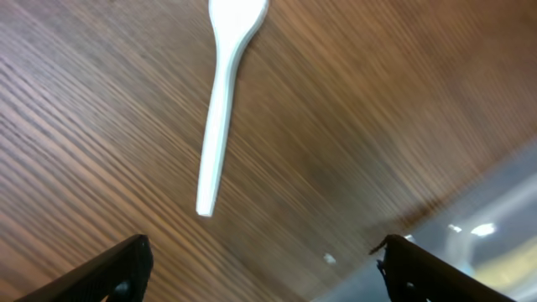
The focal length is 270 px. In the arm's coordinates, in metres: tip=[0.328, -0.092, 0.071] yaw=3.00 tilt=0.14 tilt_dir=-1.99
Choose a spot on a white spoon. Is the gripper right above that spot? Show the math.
White spoon: at (237, 15)
Where the gripper would land: (262, 163)
Error right in the image ≈ -0.013 m
Error up in the image ≈ 0.085 m
Image right, in the arm's axes = (cos(yaw), sin(yaw)) = (cos(3.00), sin(3.00)) = (-0.990, 0.141)
Image up, in the arm's axes = (-sin(yaw), cos(yaw)) = (-0.141, -0.990)
Move = error right · image right + error up · image up = -0.013 · (-0.990, 0.141) + 0.085 · (-0.141, -0.990) = (0.001, -0.086) m
Target = tip + move = (0.328, -0.092) + (0.001, -0.086) = (0.329, -0.178) m
Distance to move = √(0.001² + (-0.086)²) = 0.086 m
Lined up (within 0.02 m)? 0.086 ≥ 0.02, so no
